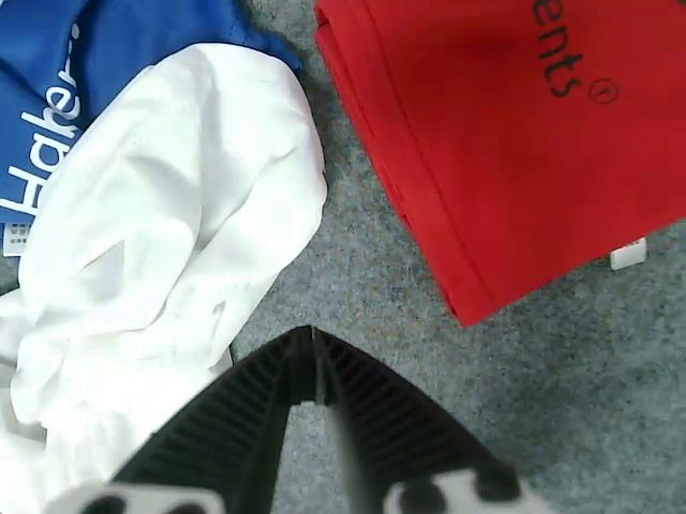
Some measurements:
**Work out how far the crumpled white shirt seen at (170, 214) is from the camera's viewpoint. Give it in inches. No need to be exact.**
around 7 in

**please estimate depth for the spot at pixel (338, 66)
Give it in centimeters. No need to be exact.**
around 20 cm

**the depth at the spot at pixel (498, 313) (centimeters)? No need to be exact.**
around 24 cm

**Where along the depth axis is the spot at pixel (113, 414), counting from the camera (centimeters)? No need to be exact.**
around 22 cm

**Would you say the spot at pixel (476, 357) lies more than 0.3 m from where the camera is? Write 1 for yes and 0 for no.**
0

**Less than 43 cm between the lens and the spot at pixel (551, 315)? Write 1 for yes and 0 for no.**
1

